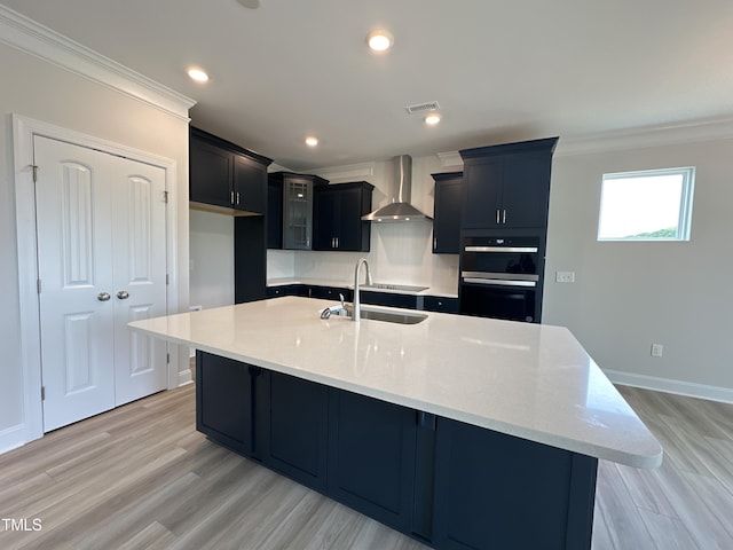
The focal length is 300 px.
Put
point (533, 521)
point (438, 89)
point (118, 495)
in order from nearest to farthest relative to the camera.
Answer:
point (533, 521) → point (118, 495) → point (438, 89)

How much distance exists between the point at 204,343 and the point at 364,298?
2.64 metres

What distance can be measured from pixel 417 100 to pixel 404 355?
7.36 ft

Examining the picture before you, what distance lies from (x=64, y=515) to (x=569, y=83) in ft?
13.2

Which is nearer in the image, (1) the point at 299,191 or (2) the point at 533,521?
(2) the point at 533,521

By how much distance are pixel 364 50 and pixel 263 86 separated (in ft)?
3.04

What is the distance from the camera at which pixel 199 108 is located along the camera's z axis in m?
2.82

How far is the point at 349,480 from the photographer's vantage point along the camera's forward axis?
1475 mm

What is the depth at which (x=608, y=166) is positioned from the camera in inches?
128

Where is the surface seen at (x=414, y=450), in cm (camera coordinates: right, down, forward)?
(20, 75, 128)

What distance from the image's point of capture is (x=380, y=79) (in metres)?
2.27

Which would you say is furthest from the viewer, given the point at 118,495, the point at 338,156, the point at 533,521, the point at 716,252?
the point at 338,156

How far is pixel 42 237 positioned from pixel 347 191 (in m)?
3.14

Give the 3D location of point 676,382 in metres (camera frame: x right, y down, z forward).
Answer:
(3.14, 1.09, 3.05)

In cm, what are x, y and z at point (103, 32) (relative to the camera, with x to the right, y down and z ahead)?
(-163, -150, 187)

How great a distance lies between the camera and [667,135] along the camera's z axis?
2.98 metres

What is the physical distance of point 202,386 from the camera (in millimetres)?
2039

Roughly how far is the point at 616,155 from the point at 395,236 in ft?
8.60

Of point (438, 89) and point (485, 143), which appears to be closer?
point (438, 89)

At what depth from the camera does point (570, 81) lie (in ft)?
7.34

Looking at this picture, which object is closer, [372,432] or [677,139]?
[372,432]

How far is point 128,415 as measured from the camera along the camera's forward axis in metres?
2.36

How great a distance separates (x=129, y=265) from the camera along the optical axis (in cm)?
245
